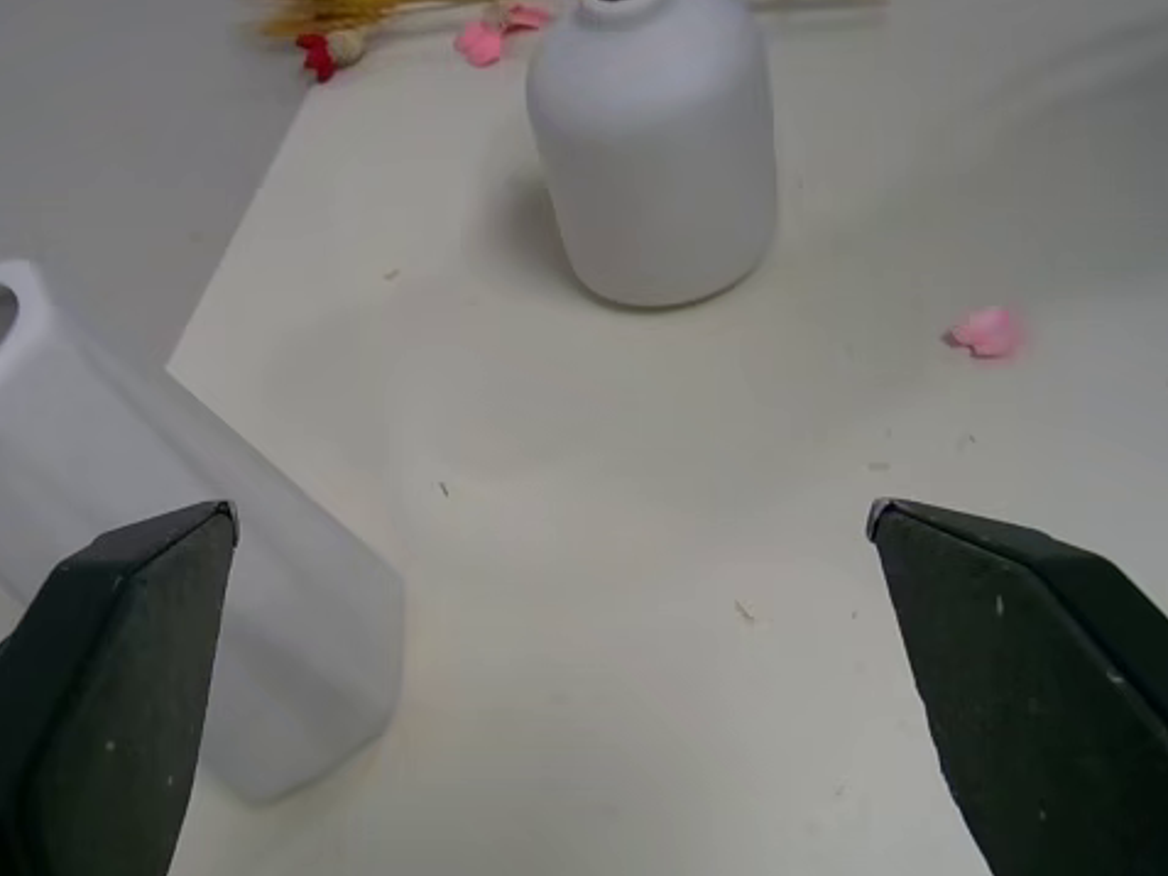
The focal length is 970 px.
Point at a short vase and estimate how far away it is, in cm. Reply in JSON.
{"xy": [650, 133], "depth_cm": 26.8}
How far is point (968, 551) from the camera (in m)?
0.083
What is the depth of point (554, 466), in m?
0.297
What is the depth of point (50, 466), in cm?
18.2
